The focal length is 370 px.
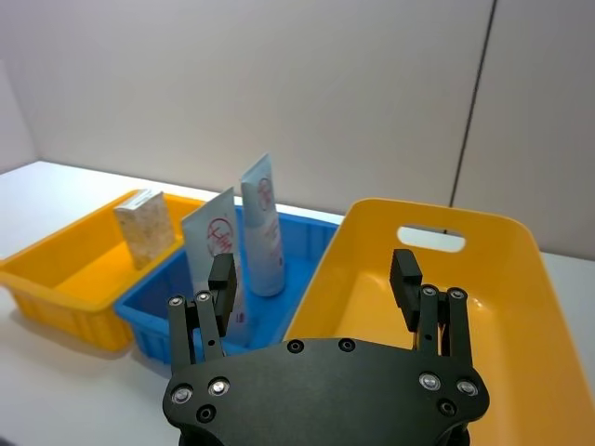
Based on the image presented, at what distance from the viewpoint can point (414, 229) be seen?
0.626 m

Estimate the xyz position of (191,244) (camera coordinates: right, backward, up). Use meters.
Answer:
(-0.091, -0.307, -0.020)

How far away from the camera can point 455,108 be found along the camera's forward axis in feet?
1.694

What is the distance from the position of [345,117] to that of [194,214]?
35.8 centimetres

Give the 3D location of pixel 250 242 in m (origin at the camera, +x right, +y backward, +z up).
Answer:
(-0.055, -0.418, -0.023)

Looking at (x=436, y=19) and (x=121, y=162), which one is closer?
(x=436, y=19)

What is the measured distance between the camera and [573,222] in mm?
538

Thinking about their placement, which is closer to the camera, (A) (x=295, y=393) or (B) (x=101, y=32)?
(A) (x=295, y=393)

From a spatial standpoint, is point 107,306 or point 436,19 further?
point 436,19

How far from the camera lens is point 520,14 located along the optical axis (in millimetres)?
438

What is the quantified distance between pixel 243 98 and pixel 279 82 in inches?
2.99

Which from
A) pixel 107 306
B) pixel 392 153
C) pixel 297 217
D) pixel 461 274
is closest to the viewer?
pixel 107 306

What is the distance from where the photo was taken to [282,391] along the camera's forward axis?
0.100 meters

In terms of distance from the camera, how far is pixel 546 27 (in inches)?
17.15

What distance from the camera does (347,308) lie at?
43.9 cm

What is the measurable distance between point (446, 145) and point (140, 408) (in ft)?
1.687

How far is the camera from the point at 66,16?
26.71 inches

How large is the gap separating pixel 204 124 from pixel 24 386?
48.1cm

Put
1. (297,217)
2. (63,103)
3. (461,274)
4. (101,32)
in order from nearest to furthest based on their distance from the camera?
1. (461,274)
2. (297,217)
3. (101,32)
4. (63,103)

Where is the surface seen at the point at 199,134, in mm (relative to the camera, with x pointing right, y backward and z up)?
(-190, -697, 167)

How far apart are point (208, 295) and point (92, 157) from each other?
0.830 m

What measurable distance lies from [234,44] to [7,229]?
506 mm

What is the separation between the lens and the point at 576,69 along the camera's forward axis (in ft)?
1.461
